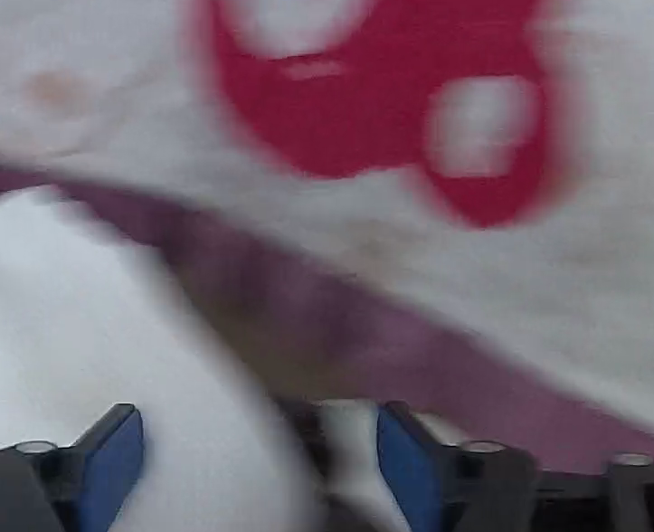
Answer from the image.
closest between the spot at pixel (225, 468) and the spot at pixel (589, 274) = The spot at pixel (225, 468)
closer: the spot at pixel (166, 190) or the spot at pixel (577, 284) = The spot at pixel (577, 284)
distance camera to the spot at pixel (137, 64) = 35.5 cm
